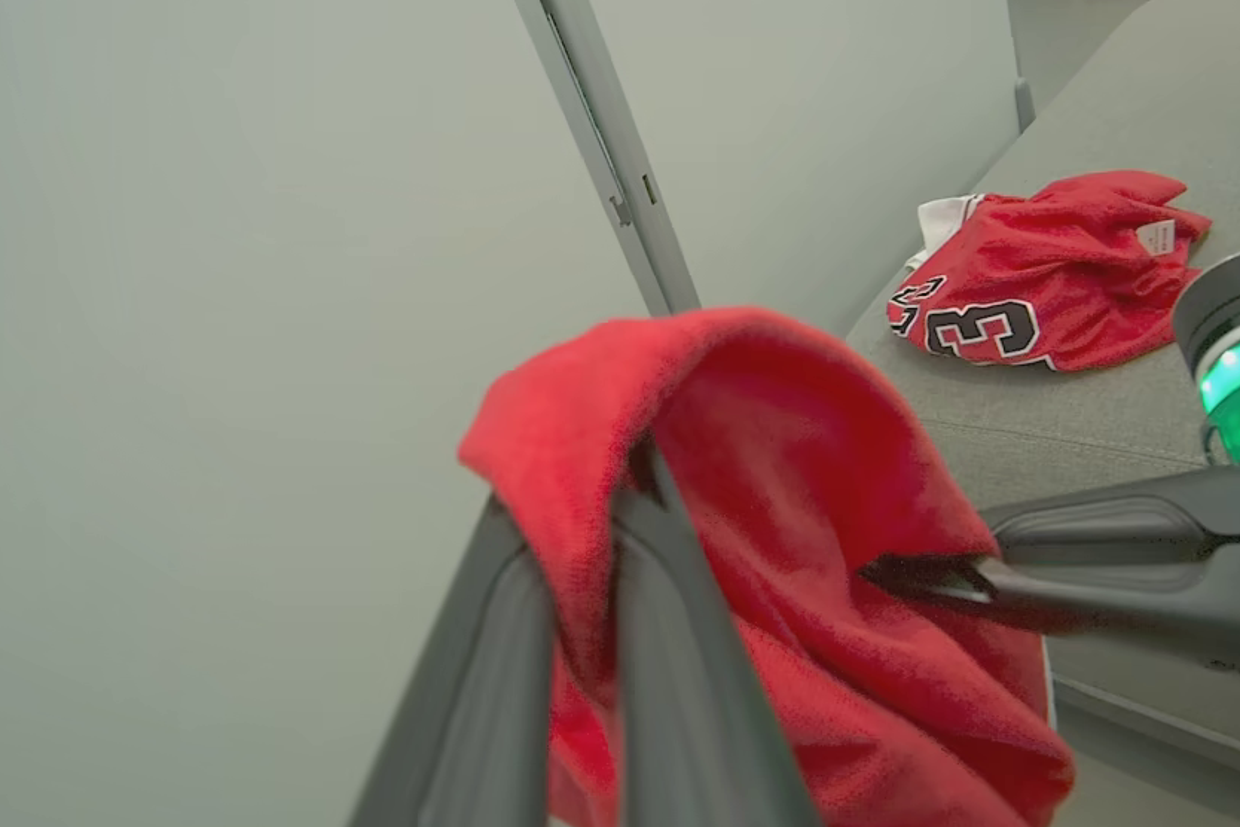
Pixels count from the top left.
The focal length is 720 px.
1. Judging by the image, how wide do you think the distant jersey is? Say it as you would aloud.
one hundred thirty-two millimetres
